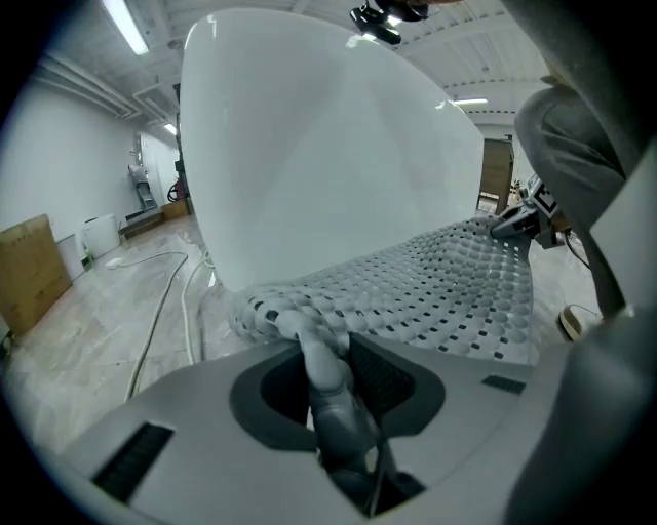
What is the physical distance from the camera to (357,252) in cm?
38.0

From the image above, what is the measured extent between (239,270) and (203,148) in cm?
22.9

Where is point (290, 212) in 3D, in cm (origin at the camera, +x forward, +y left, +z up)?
(27.3, 7.6, 8.8)

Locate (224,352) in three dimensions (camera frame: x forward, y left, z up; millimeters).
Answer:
(174, 151, -131)

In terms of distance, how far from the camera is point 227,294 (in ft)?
0.918

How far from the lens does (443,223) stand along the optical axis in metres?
0.546

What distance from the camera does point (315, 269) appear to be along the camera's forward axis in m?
0.334

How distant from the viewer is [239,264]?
272mm

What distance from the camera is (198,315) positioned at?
236mm

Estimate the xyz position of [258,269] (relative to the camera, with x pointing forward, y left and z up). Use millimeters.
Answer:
(286, 143, -18)

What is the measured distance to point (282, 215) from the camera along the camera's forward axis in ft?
0.885

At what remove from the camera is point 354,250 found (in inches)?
14.71

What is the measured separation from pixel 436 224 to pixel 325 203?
47.7 cm

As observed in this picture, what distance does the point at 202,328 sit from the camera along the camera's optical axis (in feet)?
0.687
